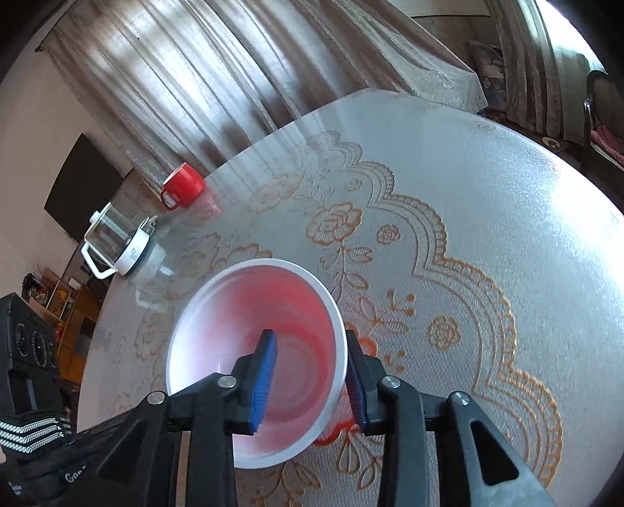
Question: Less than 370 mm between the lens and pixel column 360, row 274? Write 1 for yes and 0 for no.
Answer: 1

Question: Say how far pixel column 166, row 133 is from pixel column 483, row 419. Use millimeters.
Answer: about 1878 mm

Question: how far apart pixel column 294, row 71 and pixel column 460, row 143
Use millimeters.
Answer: about 1476 mm

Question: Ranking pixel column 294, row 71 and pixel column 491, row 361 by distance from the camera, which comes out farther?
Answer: pixel column 294, row 71

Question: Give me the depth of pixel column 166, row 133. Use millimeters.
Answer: about 1253 mm

